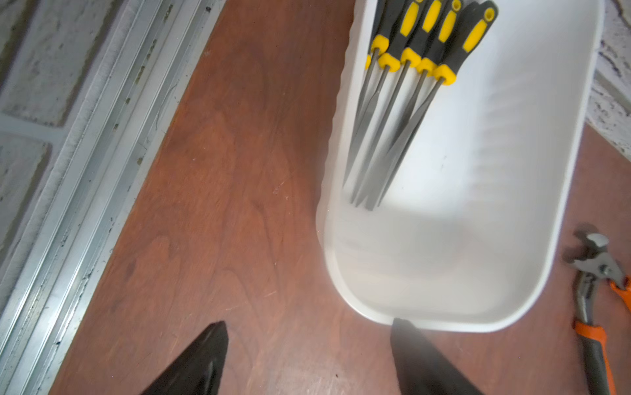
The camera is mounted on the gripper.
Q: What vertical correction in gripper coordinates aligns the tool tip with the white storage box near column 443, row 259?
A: down by 5.5 cm
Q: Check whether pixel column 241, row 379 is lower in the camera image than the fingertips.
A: yes
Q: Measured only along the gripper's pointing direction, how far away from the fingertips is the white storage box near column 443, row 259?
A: roughly 10.1 cm
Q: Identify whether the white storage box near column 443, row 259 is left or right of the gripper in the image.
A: right
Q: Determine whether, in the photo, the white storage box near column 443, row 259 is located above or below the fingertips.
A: above
